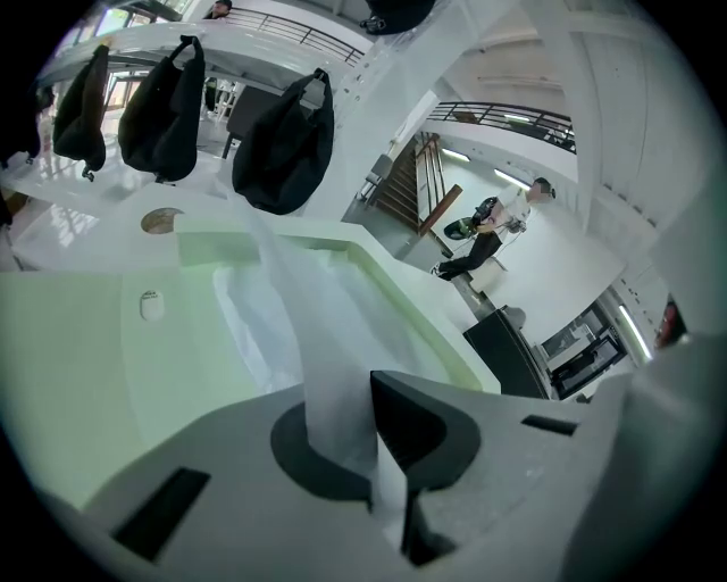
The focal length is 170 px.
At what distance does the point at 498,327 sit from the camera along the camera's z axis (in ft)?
0.93

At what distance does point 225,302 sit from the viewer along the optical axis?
0.12 meters

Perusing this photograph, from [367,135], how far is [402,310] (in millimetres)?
739

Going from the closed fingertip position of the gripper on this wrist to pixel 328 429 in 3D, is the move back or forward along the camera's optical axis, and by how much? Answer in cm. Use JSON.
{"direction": "back", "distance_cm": 4.0}

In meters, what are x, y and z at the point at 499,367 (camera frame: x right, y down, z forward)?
(0.245, 0.147, 0.253)

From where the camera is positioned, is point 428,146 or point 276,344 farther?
point 428,146

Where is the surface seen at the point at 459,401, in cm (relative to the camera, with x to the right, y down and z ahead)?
(4.1, 5.0, 6.2)

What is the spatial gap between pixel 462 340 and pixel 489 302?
3.84 m

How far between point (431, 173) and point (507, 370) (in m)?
4.53

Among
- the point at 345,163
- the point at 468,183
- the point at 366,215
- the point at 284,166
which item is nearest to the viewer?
the point at 284,166

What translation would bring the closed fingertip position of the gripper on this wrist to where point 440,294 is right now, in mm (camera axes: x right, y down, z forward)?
(182, -37, 312)

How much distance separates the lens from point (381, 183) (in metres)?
2.31

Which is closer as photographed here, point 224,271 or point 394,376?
point 394,376

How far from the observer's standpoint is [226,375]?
3.56 inches

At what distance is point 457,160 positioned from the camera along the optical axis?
3528mm

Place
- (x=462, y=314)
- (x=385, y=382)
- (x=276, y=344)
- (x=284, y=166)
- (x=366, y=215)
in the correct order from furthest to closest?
(x=366, y=215), (x=462, y=314), (x=284, y=166), (x=276, y=344), (x=385, y=382)

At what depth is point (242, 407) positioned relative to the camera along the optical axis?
5.6 centimetres

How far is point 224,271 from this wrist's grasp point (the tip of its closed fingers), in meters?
0.16

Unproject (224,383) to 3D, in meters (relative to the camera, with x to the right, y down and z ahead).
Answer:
(-0.095, 0.064, 0.086)

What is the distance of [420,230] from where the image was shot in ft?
10.86

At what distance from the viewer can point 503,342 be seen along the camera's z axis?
265 mm

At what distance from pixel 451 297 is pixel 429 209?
141.29 inches

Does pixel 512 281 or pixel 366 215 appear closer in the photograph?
pixel 366 215

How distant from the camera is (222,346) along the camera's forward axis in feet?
0.33

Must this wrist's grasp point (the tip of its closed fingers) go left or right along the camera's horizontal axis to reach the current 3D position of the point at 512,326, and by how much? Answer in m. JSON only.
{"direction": "right", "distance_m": 0.276}

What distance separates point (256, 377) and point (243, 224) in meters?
0.12

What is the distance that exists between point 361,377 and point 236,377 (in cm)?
8.7
